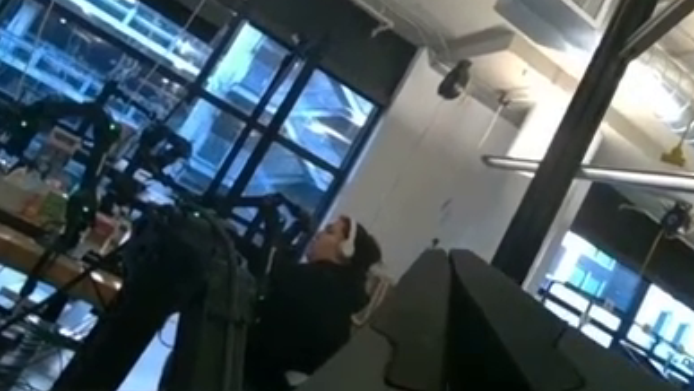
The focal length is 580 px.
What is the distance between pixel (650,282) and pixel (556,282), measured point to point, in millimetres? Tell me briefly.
Measured point to point, pixel (650,282) and pixel (556,282) are 852 millimetres apart.
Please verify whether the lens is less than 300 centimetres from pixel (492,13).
No.
